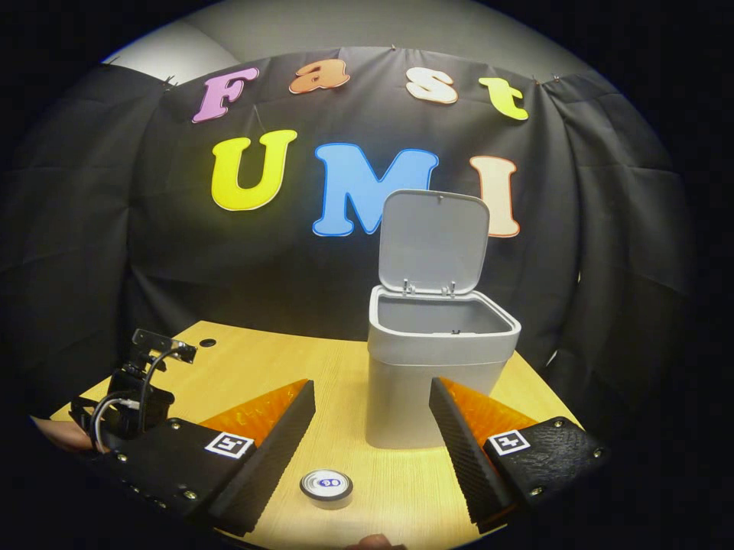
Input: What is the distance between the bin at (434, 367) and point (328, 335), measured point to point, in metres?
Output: I get 0.523 m.
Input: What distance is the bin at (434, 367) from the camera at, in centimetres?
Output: About 25.3 cm.
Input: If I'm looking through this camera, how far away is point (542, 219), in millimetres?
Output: Its depth is about 658 mm.
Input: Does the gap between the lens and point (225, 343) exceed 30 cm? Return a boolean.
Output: True
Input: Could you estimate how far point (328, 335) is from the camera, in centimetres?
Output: Maybe 72.8 cm.
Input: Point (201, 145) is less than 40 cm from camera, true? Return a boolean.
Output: False
